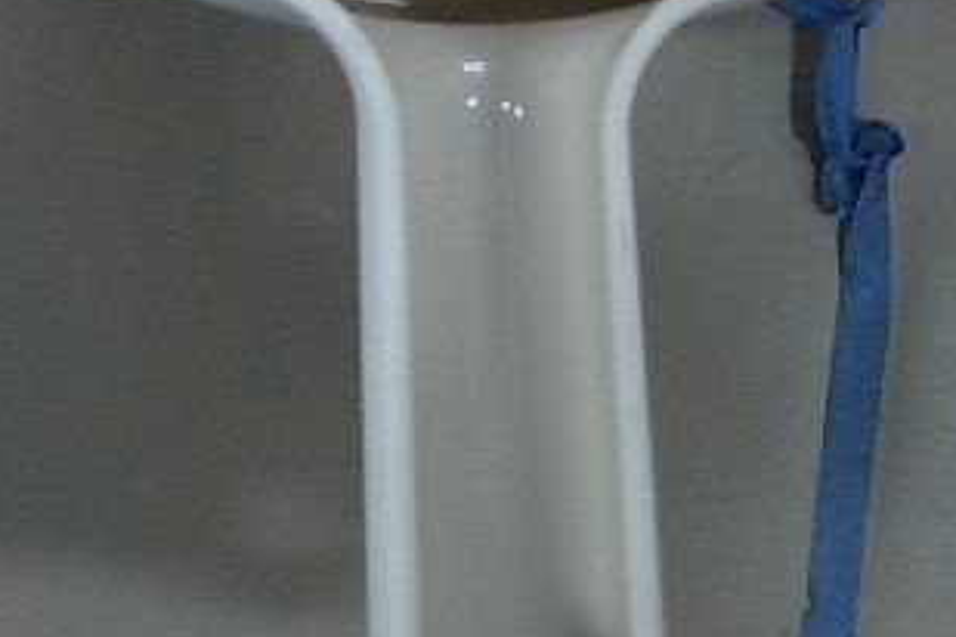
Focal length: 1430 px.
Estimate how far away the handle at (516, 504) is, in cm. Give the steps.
Actual size ≈ 2.8 cm
Edges: (370, 512), (652, 498)
Apparent size = √((652 - 370)² + (512 - 498)²) = 282 px
Depth = focal length · actual size / apparent size = 1430 · 2.8 / 282 = 14.2 cm
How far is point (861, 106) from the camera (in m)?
0.256
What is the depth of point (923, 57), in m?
0.256
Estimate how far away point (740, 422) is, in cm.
25.9
